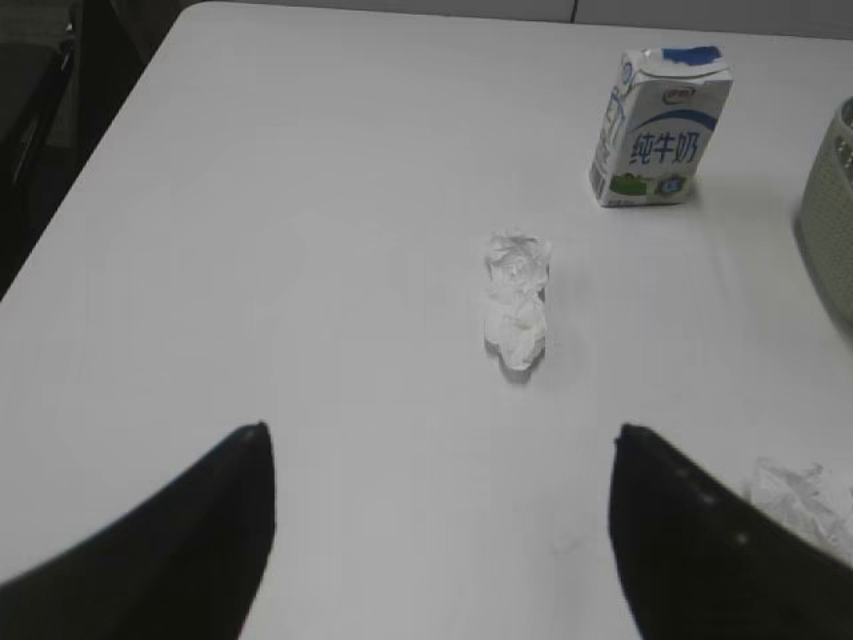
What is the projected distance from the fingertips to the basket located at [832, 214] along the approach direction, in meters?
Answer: 0.31 meters
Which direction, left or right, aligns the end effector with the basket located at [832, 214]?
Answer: right
